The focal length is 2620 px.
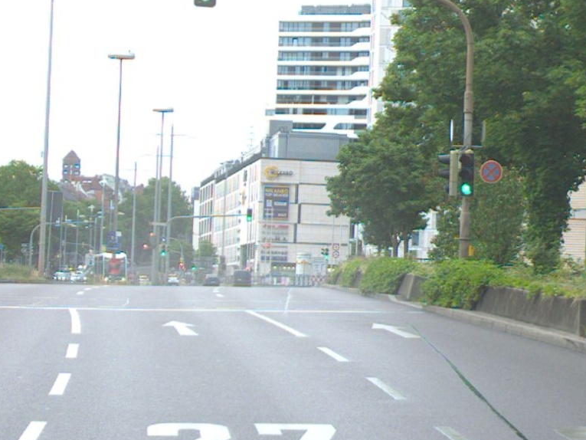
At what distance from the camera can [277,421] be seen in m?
20.0

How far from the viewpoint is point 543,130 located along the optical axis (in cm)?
5708

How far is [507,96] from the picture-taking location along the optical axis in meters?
56.7

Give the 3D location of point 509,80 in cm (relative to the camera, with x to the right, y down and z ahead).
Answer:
(470, -300, 5699)

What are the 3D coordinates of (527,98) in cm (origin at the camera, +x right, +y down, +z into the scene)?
(510, -263, 5710)

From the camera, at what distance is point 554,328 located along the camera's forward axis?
34.8 m

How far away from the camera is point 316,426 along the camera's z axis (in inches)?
765

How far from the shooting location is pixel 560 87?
55.8 m

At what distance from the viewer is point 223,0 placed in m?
49.4

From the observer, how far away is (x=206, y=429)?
1925 cm

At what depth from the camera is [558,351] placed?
30.6 metres

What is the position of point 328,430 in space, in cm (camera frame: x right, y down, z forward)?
(26, 154, 1925)
